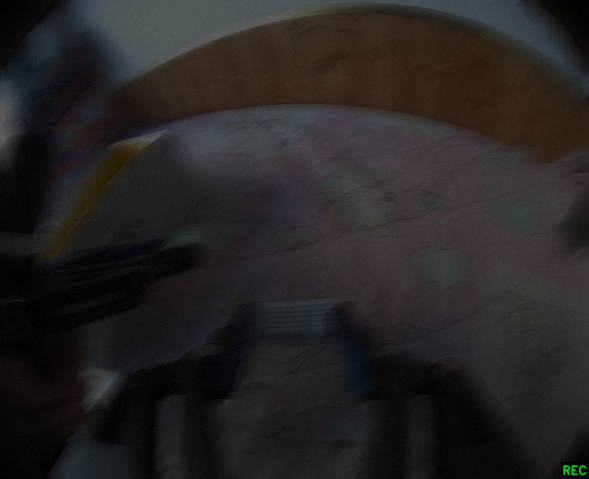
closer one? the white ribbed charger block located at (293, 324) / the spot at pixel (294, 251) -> the white ribbed charger block located at (293, 324)
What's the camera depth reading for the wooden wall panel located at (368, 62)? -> about 11.4 in
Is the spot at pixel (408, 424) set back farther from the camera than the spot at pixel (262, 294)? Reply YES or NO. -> NO
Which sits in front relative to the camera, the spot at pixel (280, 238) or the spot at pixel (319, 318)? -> the spot at pixel (319, 318)
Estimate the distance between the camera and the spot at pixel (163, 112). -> about 22.3 in
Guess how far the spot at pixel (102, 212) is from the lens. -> about 6.5 in
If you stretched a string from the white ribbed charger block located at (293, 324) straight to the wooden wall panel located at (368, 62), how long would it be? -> about 17.3 in
